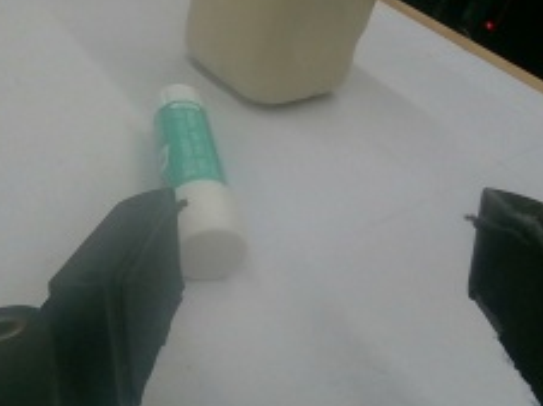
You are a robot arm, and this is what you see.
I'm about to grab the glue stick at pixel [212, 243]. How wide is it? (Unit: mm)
About 19 millimeters, judging by the image.

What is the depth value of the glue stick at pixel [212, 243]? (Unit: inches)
The glue stick at pixel [212, 243] sits about 6.8 inches away.

